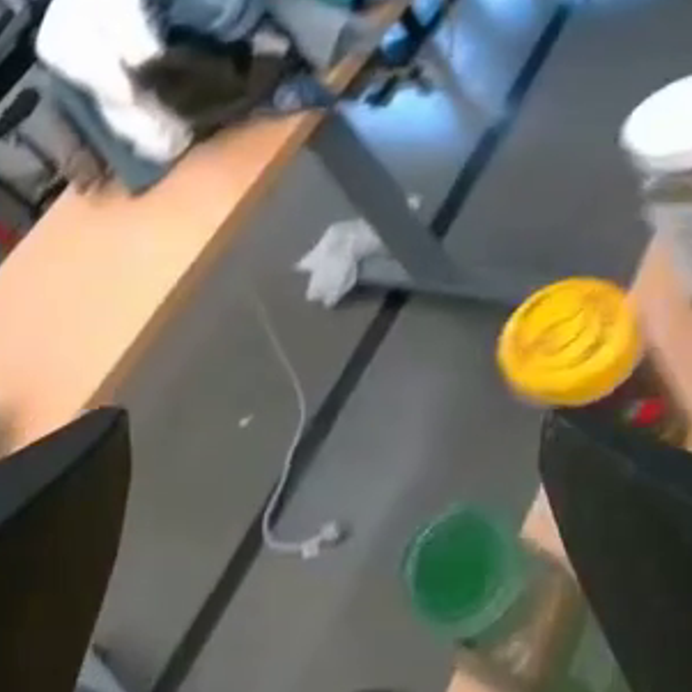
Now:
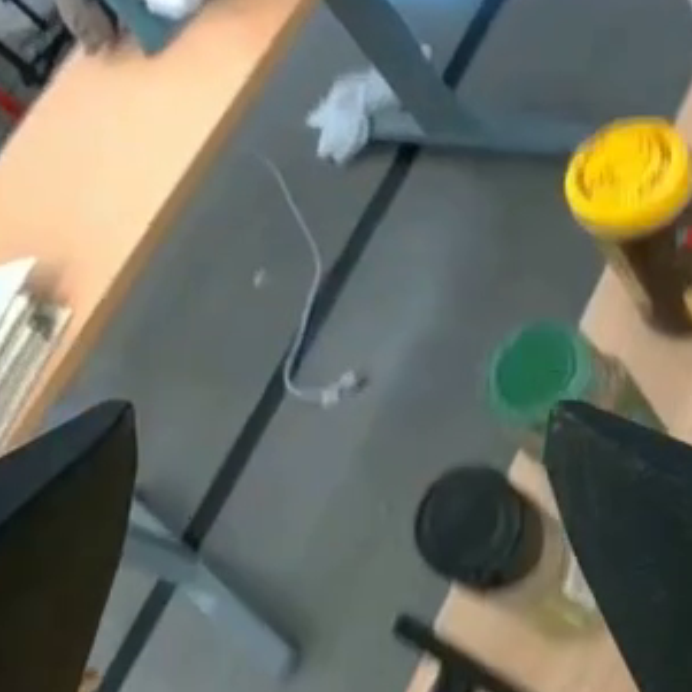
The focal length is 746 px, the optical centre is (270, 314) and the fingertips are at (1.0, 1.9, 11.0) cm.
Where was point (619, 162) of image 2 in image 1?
[554, 326]
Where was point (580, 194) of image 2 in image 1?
[514, 358]
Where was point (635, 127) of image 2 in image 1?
[576, 290]
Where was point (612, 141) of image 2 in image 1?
[548, 304]
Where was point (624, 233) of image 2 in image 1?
[560, 401]
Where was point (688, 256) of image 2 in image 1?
[642, 427]
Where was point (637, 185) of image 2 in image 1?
[574, 351]
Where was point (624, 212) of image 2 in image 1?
[560, 379]
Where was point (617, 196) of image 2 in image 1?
[552, 362]
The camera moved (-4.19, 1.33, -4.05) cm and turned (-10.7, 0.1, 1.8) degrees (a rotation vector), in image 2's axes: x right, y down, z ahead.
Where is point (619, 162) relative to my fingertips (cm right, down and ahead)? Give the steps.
Same point in image 1: (554, 326)
Lens distortion: small
Without the rotation = (554, 326) rotated by (10.7, -0.1, -1.8) degrees = (555, 176)
Disparity in x = 555 - 619 = -64 px
Pixels from centre = 555 - 270 = 285 px
Depth = (focal length * move right - pixels from centre * move ahead) / disparity = (746 * (-4.19) - 285 * (-4.05)) / (-64) = (-3125.74 - (-1154.25)) / (-64) = -1971.49 / (-64) = 30.8 cm
Right of the camera: about 14.6 cm
Down from the camera: about -6.4 cm
From the fingertips = (right, down, depth) - fingertips = (14.6, -6.4, 30.8) - (1.0, 1.9, 11.0) = (13.6, -8.3, 19.8) cm
Between the fingers? no
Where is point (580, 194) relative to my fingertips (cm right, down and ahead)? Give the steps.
Same point in image 1: (514, 358)
Lens distortion: small
Without the rotation = (514, 358) rotated by (10.7, -0.1, -1.8) degrees = (513, 210)
Disparity in x = 513 - 580 = -67 px
Pixels from centre = 513 - 270 = 243 px
Depth = (focal length * move right - pixels from centre * move ahead) / disparity = (746 * (-4.19) - 243 * (-4.05)) / (-67) = (-3125.74 - (-984.15)) / (-67) = -2141.59 / (-67) = 32.0 cm
Right of the camera = (x - centre x) * depth / focal length = (580 - 270) * 32.0 / 746 = 13.3 cm
Down from the camera = (y - centre y) * depth / focal length = (194 - 314) * 32.0 / 746 = -5.1 cm
From the fingertips = (right, down, depth) - fingertips = (13.3, -5.1, 32.0) - (1.0, 1.9, 11.0) = (12.3, -7.0, 21.0) cm
Between the fingers? no
